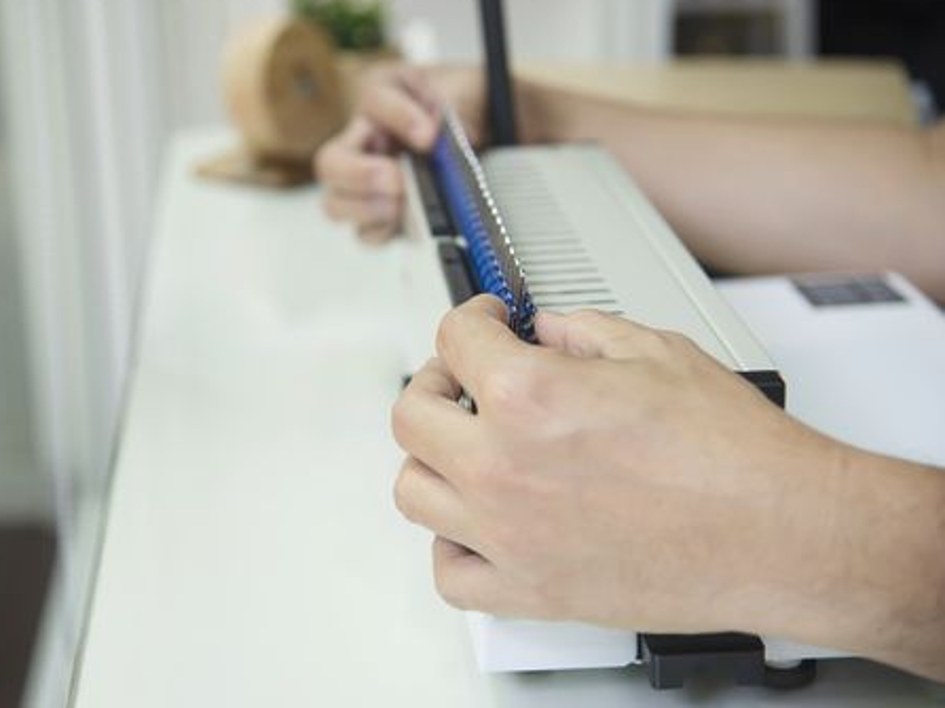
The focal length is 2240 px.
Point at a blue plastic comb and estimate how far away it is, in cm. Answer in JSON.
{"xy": [480, 225], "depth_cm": 116.4}
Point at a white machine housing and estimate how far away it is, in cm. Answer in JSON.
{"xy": [563, 275], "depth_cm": 112.7}
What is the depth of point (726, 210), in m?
1.540
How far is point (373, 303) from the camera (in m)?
1.539
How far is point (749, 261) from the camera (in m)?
1.535
